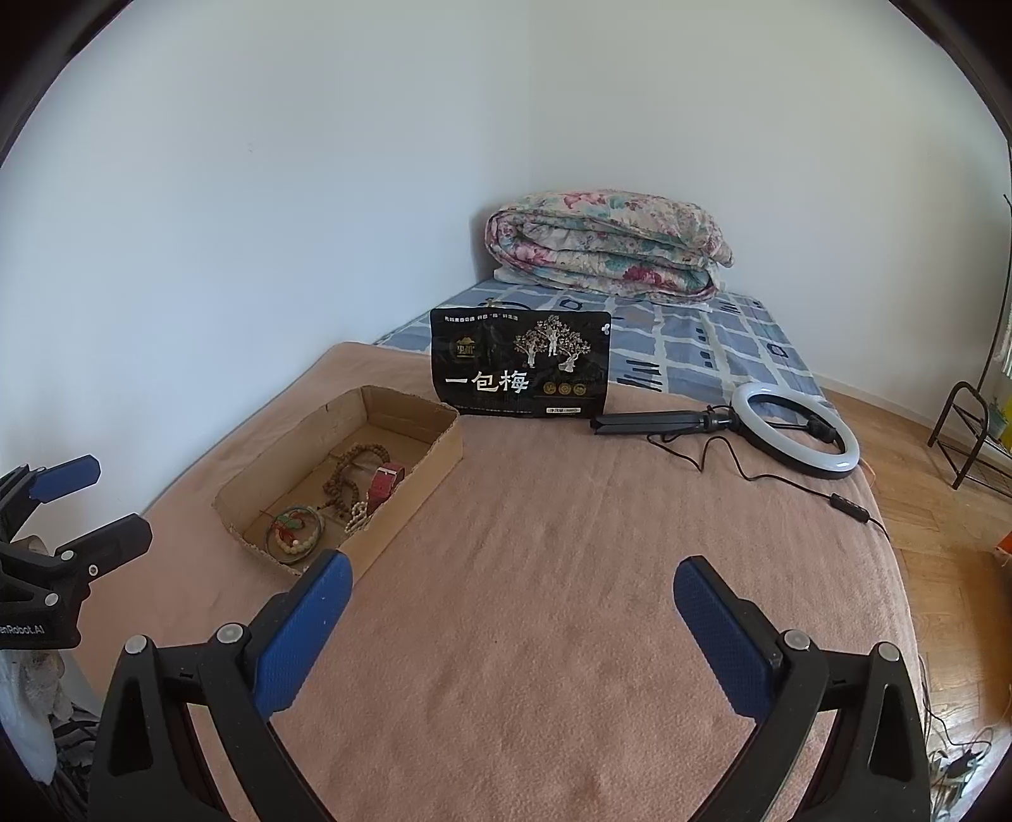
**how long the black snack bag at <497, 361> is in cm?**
Approximately 23.3 cm

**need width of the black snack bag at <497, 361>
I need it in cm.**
Approximately 14.5 cm

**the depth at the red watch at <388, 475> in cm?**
Approximately 34.4 cm

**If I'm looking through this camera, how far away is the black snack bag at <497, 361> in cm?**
Approximately 50.8 cm

